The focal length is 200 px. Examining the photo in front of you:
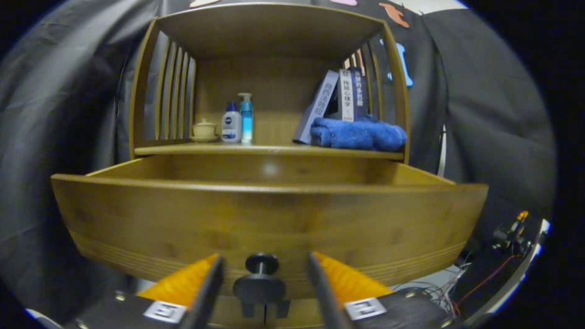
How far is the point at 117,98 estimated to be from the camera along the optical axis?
535mm

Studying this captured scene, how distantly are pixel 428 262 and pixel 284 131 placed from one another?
60.5cm

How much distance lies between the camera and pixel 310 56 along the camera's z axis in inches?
25.50

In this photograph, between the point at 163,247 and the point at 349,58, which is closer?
the point at 163,247

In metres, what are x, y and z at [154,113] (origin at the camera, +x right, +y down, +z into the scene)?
(-0.524, -0.243, 0.627)

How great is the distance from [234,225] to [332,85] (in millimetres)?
512

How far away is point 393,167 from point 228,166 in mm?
331

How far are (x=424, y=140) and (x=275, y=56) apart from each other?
835 mm

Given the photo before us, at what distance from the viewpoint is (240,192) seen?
13.5 cm

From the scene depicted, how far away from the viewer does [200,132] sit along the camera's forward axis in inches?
21.65

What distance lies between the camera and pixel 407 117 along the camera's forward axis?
0.36m

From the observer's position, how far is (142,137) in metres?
0.32

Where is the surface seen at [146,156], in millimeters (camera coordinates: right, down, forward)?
(-276, -25, 312)

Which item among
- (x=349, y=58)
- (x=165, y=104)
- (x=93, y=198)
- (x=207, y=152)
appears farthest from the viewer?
(x=349, y=58)

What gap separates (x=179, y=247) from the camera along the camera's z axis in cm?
13.7

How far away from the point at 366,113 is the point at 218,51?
20.80 inches

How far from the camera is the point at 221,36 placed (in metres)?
0.45

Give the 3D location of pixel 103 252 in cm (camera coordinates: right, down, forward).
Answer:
(-21.5, 11.2, 13.0)

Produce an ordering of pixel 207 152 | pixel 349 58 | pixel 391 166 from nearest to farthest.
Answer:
1. pixel 207 152
2. pixel 391 166
3. pixel 349 58

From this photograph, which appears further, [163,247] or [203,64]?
[203,64]

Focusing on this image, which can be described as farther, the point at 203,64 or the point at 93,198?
the point at 203,64

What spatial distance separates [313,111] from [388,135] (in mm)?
234

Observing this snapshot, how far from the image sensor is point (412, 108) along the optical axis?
2.724 ft
